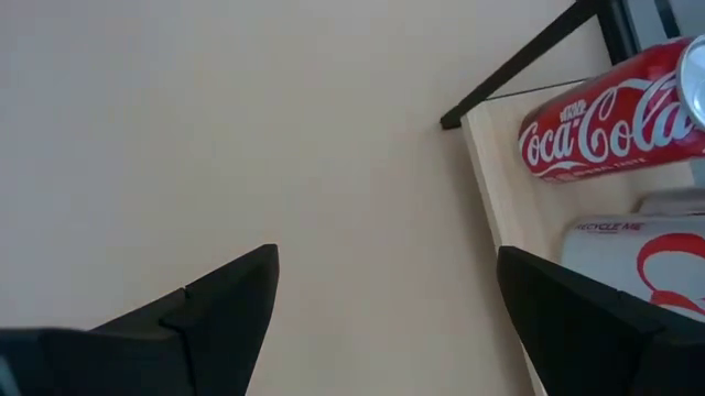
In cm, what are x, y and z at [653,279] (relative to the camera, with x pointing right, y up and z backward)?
(17.7, -4.7, -20.9)

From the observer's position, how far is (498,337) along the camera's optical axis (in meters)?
0.319

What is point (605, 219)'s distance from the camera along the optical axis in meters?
0.260

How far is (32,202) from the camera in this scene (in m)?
0.265

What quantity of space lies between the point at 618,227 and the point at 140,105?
0.370m

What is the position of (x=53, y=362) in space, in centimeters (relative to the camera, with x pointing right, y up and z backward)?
(-3.1, -1.7, -3.6)

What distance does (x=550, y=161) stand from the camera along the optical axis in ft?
0.838

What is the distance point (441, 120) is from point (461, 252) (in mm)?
122

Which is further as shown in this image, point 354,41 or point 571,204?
point 354,41

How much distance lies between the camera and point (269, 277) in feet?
0.320

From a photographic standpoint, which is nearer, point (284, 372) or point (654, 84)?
point (654, 84)

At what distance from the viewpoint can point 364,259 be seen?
30.5 cm

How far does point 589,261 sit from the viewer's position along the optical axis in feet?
0.834

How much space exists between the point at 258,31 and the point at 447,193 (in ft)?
0.725

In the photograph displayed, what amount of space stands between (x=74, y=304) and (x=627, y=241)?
1.281 feet

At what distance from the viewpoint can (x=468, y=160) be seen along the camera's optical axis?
1.093 feet

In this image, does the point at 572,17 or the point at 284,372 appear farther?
the point at 284,372
